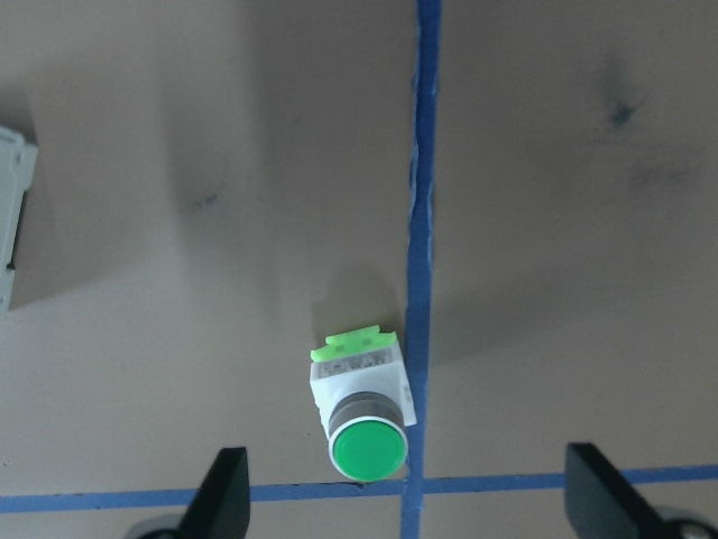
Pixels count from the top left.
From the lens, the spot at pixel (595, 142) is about 20.9 cm away.
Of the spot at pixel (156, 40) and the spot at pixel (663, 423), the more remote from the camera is the spot at pixel (663, 423).
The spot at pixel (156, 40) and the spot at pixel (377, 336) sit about 14.3 cm from each other.
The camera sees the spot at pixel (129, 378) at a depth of 23.1 cm.
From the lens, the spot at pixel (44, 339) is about 22.2 cm away.
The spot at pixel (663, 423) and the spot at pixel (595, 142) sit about 14.9 cm from each other.
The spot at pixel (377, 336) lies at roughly 22.6 cm from the camera.
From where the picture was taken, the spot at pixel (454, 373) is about 24.1 cm away.
